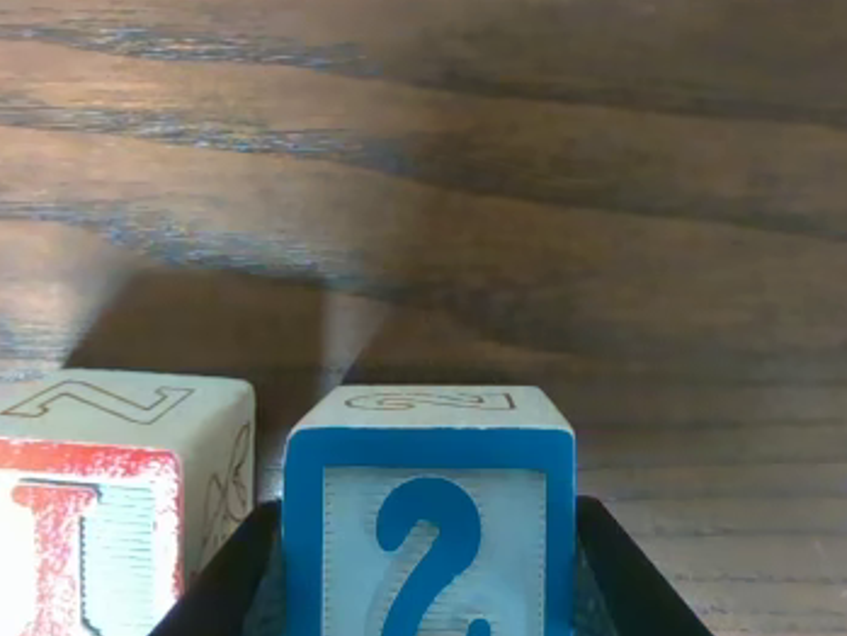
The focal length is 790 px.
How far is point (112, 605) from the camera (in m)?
0.09
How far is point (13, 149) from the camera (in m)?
0.11
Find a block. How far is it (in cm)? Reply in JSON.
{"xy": [430, 484], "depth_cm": 8.0}
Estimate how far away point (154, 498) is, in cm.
8.4
